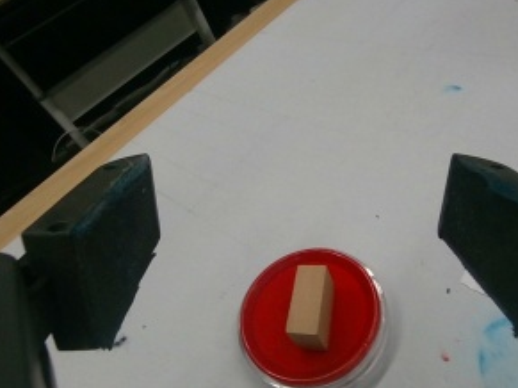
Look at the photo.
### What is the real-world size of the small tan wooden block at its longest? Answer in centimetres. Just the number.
4

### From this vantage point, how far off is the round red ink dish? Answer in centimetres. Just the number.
18

